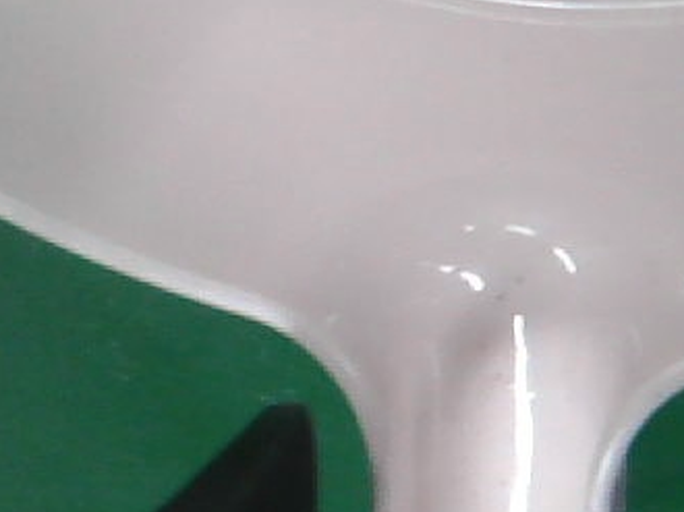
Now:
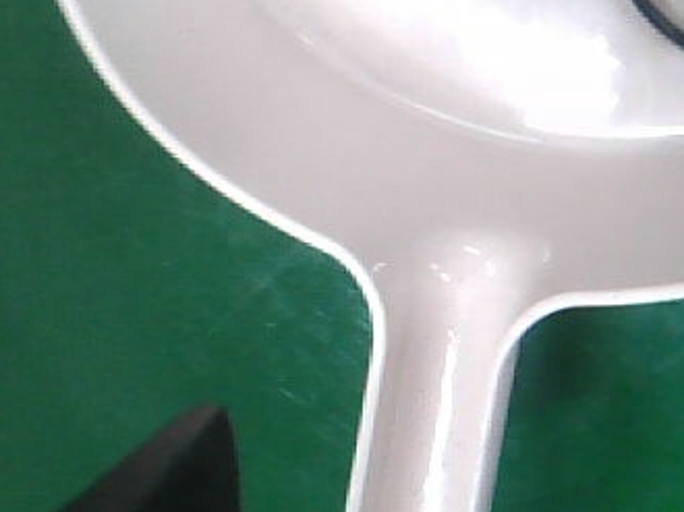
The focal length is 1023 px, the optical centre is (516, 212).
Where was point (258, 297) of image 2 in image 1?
hidden
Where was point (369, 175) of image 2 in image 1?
[308, 127]
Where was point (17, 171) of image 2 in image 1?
out of view
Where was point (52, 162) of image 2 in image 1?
out of view
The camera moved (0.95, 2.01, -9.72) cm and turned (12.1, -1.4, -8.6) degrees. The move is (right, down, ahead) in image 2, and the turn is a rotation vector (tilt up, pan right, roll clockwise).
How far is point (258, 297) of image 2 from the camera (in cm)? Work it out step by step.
Match in image 1: hidden, so can't triangulate
Estimated depth ≈ 30.4 cm
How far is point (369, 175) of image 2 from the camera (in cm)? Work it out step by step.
Match in image 1: (308, 127)
Lens distortion: small
Without the rotation = (308, 127) rotated by (-12.1, 1.4, 8.6) degrees = (332, 315)
Shift in y = 315 − 175 = 140 px
Pixels from centre = 315 − 212 = 103 px
Depth = (focal length × move down − pixels from centre × move ahead) / shift = (1023 × 2.01 − 103 × (-9.72)) / 140 = (2056.23 − (-1001.16)) / 140 = 3057.39 / 140 = 21.8 cm
